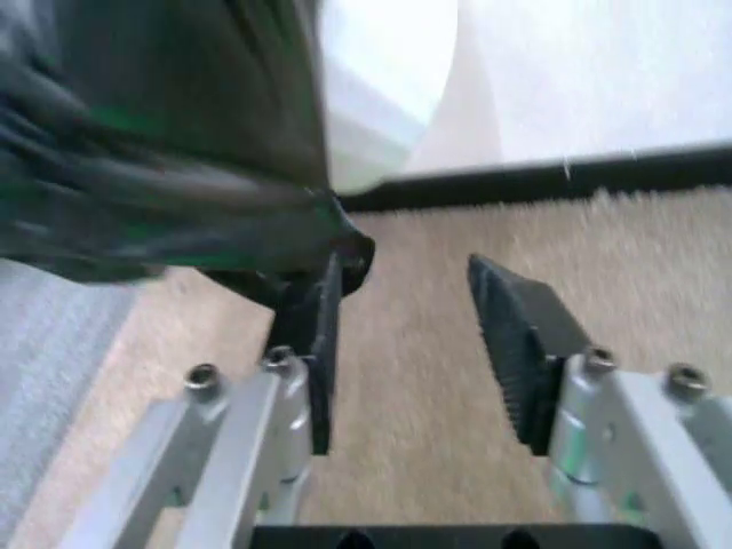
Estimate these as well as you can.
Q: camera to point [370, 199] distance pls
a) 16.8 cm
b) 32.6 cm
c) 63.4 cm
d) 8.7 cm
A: c) 63.4 cm
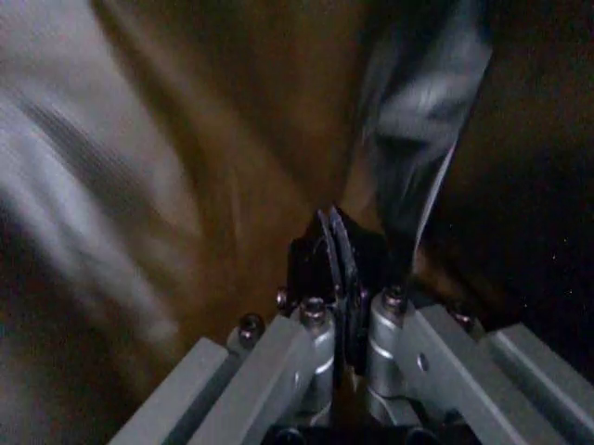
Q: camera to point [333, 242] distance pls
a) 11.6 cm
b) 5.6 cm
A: a) 11.6 cm
